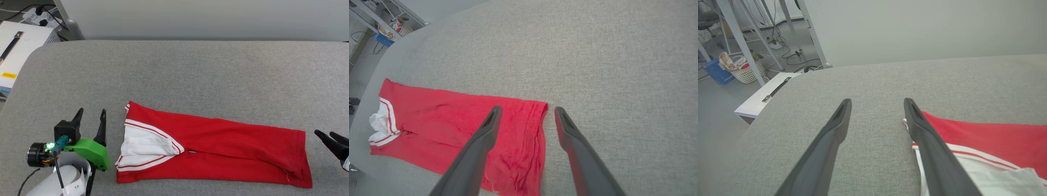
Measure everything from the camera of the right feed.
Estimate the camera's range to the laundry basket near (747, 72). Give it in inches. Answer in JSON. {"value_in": 42.6}
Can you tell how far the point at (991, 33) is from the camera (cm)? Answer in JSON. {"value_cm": 52.8}
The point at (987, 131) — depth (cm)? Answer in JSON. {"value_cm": 20.2}
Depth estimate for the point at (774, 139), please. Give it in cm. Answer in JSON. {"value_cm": 25.2}
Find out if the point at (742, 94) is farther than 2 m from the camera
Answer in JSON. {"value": false}
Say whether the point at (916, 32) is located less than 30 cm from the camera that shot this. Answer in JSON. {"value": false}
